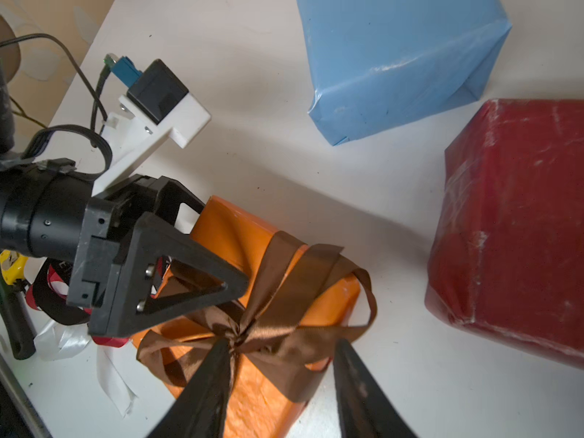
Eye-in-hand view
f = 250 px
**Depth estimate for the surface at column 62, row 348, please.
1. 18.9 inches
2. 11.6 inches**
2

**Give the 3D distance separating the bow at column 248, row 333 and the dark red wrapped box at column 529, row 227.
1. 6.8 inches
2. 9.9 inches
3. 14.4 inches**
1

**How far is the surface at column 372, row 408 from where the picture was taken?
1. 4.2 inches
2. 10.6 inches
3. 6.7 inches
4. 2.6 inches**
4

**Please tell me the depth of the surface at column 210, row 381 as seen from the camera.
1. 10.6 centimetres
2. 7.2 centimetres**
2

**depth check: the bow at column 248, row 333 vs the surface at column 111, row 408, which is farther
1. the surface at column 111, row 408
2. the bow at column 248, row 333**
1

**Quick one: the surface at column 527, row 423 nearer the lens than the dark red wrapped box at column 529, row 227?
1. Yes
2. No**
2

